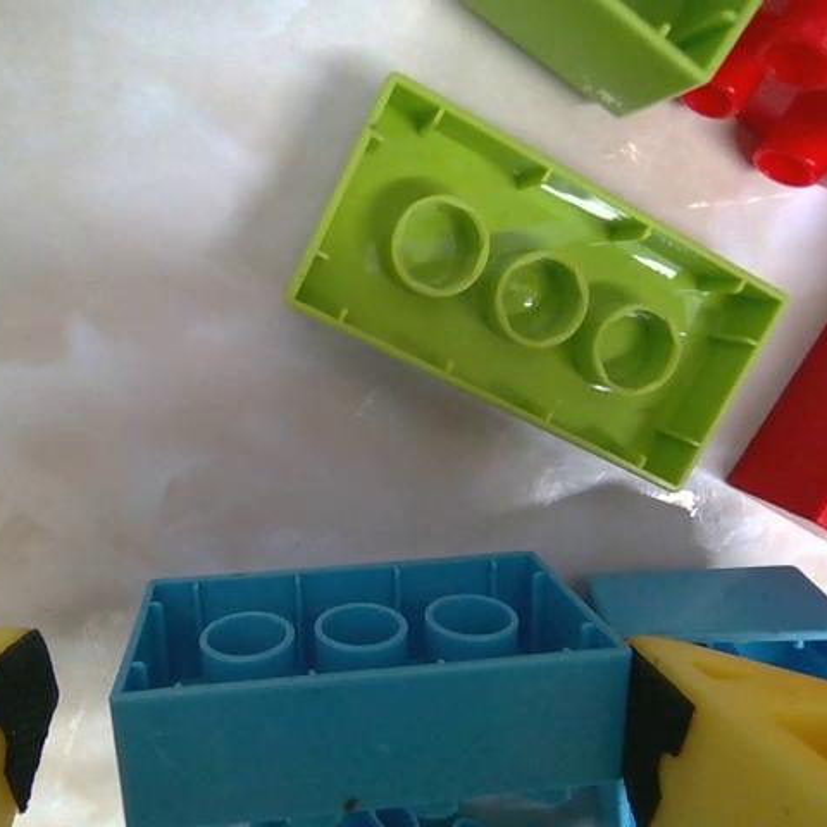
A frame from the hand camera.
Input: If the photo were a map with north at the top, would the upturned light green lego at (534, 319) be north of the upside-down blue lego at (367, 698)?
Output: Yes
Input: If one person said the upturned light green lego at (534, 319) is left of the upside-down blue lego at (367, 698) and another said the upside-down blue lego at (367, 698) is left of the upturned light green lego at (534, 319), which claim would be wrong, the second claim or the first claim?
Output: The first claim
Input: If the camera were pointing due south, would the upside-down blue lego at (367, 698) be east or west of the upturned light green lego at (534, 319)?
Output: East
